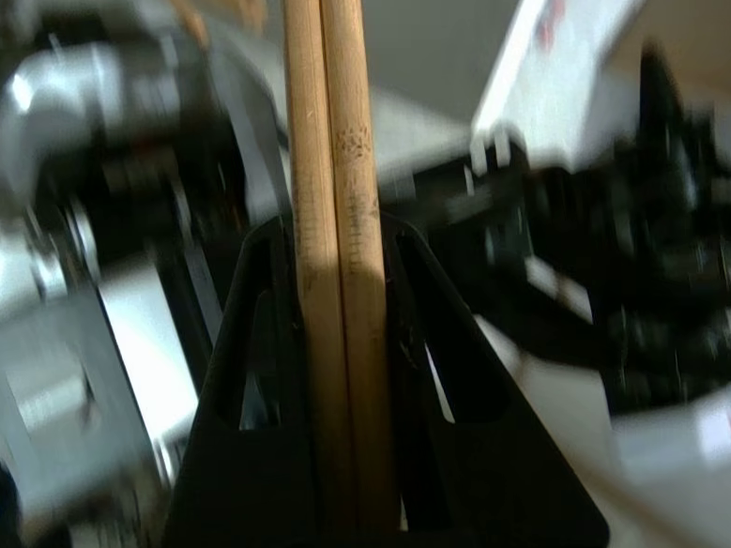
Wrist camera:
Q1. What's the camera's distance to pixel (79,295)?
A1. 44.4 cm

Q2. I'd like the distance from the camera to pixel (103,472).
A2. 45.2 cm

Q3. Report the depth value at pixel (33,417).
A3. 42.5 cm

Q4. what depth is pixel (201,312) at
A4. 49.9 cm

